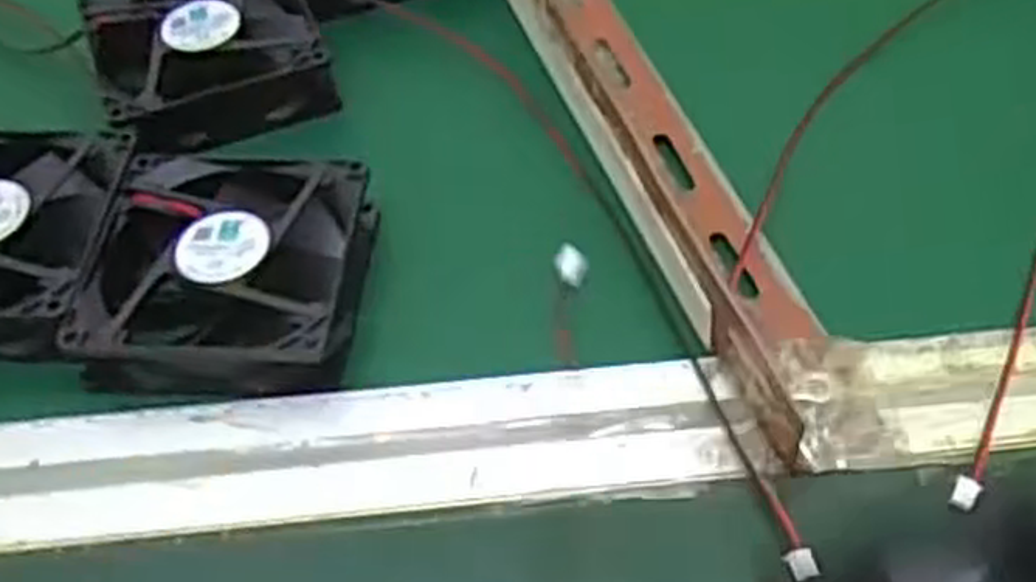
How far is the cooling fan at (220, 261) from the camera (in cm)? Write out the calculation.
Opposite edges: (72, 301), (362, 299)
Physical size ≈ 9.4 cm
Size in pixels = √((362 − 72)² + (301 − 299)²) = 290 px
Focal length ≈ 1150 px
Distance = focal length × physical size ÷ size in pixels = 1150 × 9.4 ÷ 290 = 37.3 cm
